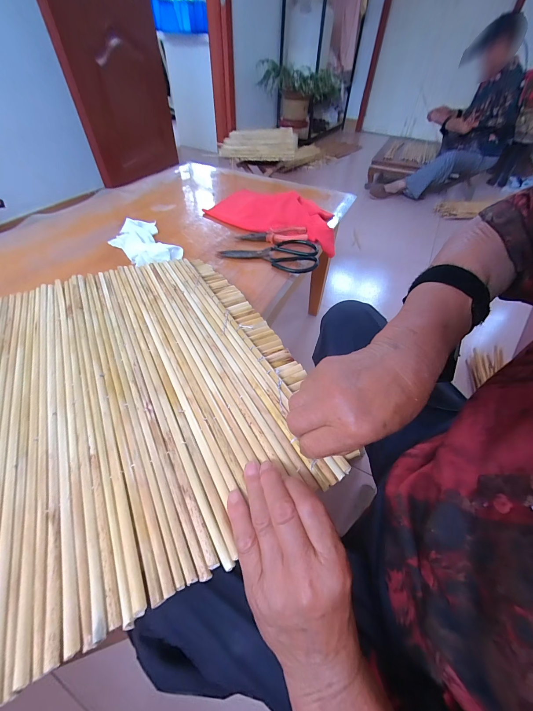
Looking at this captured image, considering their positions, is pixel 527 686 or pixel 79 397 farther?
pixel 79 397

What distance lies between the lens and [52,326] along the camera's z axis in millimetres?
363

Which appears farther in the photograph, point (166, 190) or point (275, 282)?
point (166, 190)

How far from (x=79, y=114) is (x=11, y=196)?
0.469 metres

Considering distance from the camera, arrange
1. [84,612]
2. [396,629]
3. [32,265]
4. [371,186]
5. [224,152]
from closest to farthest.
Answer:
[84,612]
[396,629]
[32,265]
[224,152]
[371,186]

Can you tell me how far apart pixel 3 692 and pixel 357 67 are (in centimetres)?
303.1

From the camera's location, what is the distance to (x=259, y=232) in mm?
591

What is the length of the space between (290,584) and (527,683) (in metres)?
0.128

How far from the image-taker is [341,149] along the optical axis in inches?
85.49

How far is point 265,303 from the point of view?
0.460 meters

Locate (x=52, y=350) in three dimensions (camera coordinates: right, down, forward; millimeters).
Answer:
(-262, -6, 334)

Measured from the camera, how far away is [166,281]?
0.440 meters

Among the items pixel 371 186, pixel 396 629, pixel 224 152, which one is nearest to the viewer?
pixel 396 629

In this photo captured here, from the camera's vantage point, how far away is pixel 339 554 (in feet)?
0.587

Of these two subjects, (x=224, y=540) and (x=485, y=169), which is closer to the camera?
(x=224, y=540)

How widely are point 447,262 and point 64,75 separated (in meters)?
1.485

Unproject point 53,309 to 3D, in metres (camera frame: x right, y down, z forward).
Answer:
(-0.301, -0.066, 0.385)

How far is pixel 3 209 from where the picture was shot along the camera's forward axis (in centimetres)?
94.8

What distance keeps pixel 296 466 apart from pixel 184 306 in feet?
0.905

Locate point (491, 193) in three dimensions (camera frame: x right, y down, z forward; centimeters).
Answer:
(145.7, -105.2, 176.6)

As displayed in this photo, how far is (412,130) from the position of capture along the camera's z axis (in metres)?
2.108

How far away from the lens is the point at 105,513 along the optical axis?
0.217 m

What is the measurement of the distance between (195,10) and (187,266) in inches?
93.83
